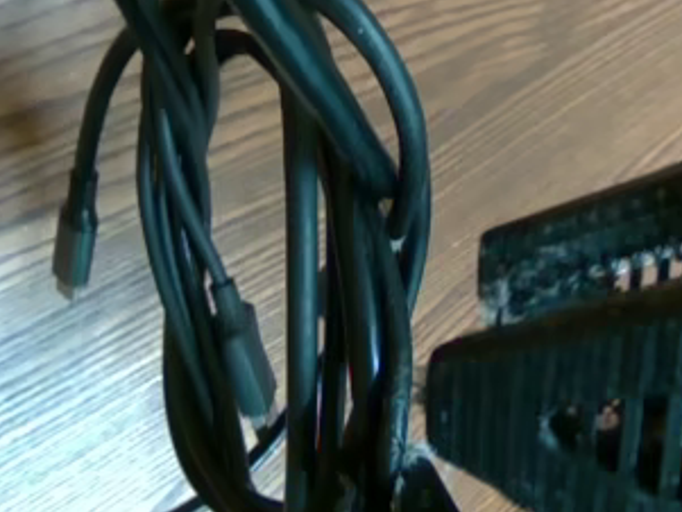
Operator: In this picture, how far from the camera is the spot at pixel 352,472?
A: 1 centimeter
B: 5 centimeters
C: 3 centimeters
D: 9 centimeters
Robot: D
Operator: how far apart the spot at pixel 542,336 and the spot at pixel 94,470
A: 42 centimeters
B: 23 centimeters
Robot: B
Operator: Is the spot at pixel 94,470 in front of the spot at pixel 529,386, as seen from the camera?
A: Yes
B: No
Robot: B
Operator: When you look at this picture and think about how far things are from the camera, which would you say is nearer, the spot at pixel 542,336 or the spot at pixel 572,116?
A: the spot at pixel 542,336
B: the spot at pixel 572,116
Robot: A
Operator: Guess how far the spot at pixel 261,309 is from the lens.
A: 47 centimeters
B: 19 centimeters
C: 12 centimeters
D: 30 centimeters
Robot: D
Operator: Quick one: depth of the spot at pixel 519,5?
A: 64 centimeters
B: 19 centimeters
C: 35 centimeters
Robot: C
